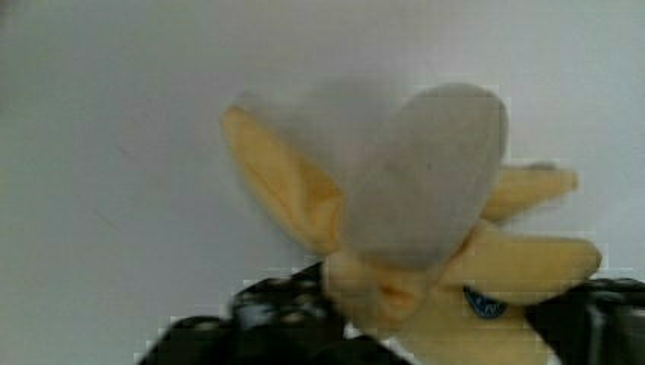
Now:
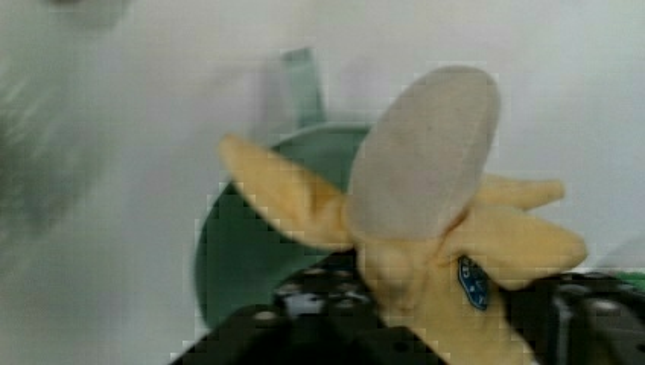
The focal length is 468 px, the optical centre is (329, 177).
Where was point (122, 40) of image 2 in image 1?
out of view
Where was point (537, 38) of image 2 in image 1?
out of view
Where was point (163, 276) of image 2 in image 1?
out of view
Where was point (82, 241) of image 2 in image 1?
out of view
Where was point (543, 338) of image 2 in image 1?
on the gripper
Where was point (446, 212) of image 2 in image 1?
moved
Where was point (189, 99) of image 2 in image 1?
out of view
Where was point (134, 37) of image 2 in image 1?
out of view
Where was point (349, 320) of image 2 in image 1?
on the gripper
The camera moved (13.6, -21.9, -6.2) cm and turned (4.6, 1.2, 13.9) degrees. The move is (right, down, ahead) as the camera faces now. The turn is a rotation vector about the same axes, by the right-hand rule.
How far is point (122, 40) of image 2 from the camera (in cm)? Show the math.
Match in image 1: out of view, so can't triangulate
Estimated depth: about 29.0 cm
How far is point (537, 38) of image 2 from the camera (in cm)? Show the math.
Match in image 1: out of view, so can't triangulate
Estimated depth: about 27.0 cm
